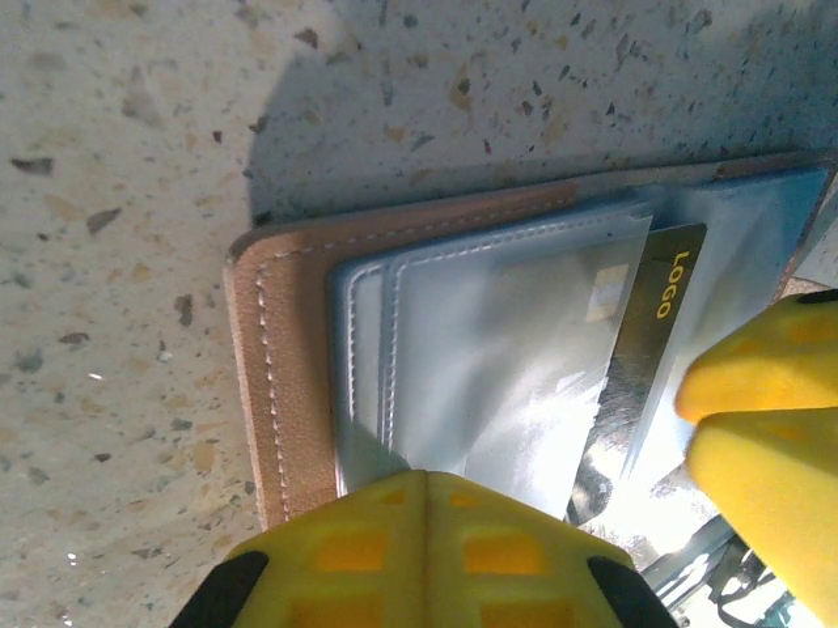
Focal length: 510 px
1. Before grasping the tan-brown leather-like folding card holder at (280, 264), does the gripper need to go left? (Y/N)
Y
